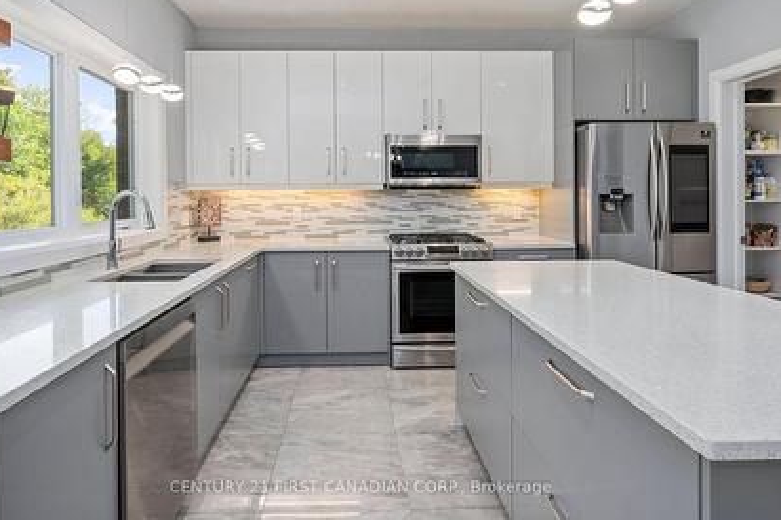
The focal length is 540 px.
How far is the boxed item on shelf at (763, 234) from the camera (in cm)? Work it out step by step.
Opposite edges: (744, 234), (778, 234)
Real span ≈ 24.0 cm
Span in pixels = 778 − 744 = 34 px
Depth = focal length × real span ÷ span in pixels = 540 × 24.0 ÷ 34 = 381.2 cm
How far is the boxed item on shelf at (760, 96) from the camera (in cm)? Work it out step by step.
Opposite edges: (743, 95), (776, 95)
Real span ≈ 23.5 cm
Span in pixels = 776 − 743 = 33 px
Depth = focal length × real span ÷ span in pixels = 540 × 23.5 ÷ 33 = 384.5 cm
